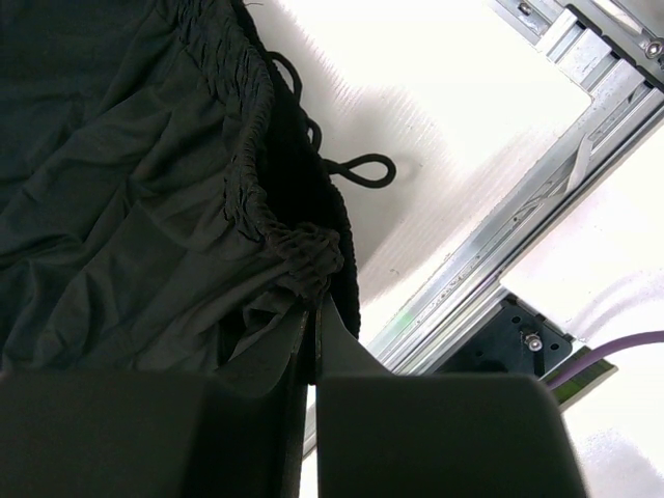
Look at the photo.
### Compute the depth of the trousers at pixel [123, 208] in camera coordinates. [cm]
30 cm.

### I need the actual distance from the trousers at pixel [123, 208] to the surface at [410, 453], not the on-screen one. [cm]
31 cm.

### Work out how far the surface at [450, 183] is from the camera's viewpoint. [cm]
28 cm.

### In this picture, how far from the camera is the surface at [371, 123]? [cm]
27 cm.

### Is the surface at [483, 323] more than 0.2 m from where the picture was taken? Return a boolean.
True

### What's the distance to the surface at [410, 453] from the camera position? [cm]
3 cm.

